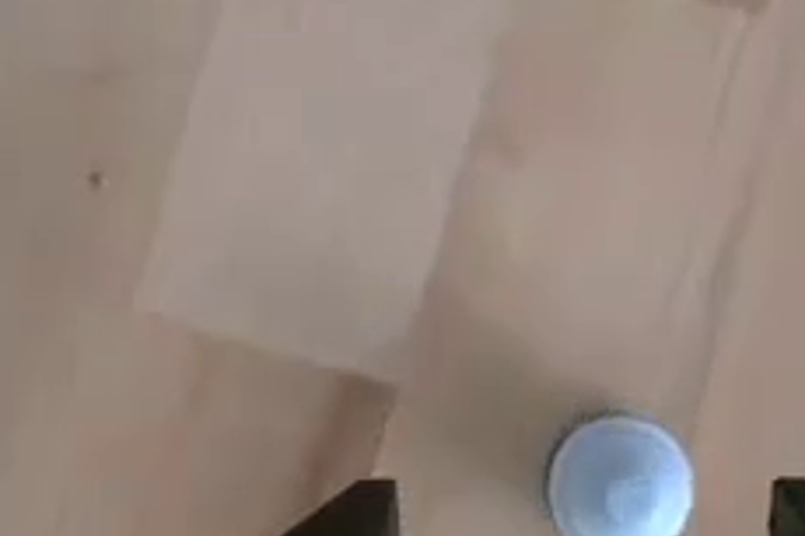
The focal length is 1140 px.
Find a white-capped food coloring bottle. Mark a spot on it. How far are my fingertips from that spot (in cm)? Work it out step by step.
Where the fingertips would meet: pixel (596, 522), depth ≈ 10.9 cm
White-capped food coloring bottle: pixel (617, 485), depth ≈ 13.1 cm
Forward = object depth - fingertip depth = 13.1 - 10.9 = 2.2 cm
Right of the fingertips ≈ 0.5 cm
Down from the fingertips ≈ -0.1 cm
Distance = √(forward² + right² + down²) = √(2.2² + 0.5² + (-0.1)²) = 2.3 cm
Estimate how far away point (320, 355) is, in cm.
17.5
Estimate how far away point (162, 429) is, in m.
0.175
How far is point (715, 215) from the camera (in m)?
0.173
